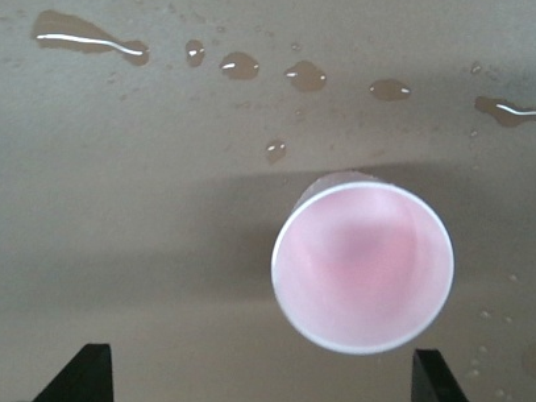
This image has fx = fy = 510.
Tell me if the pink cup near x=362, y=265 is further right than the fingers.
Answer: Yes.
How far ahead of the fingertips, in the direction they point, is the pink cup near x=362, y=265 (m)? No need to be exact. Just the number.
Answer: 0.13
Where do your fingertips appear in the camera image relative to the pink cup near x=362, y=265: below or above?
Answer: Below.
